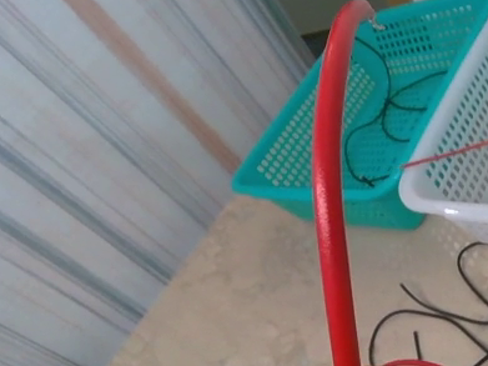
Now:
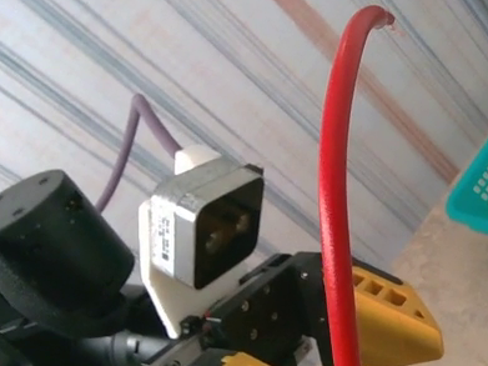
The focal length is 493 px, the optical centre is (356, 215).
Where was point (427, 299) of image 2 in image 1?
[220, 282]
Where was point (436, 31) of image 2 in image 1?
[225, 42]
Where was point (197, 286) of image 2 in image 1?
out of view
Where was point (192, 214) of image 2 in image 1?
out of view
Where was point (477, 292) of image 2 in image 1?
[266, 266]
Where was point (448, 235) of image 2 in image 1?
[241, 224]
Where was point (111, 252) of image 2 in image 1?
moved
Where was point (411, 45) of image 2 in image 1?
[201, 51]
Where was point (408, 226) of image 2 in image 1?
[205, 227]
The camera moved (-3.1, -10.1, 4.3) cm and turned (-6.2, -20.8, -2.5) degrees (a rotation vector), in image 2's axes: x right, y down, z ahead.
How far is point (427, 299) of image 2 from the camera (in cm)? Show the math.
Same point in image 1: (220, 282)
Lens distortion: small
Corrected for the turn = (220, 282) rotated by (6.2, 20.8, 2.5) degrees = (401, 225)
Disparity in y = 225 − 299 = -74 px
Pixels from centre = 225 − 215 = 10 px
Depth = (focal length × move down − pixels from centre × move ahead) ÷ disparity = (493 × (-10.1) − 10 × 4.3) ÷ (-74) = (-4979.3 − 43) ÷ (-74) = -5022.3 ÷ (-74) = 67.9 cm
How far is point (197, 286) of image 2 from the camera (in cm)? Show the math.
Same point in image 1: out of view, so can't triangulate
Depth by eye ≈ 19.5 cm
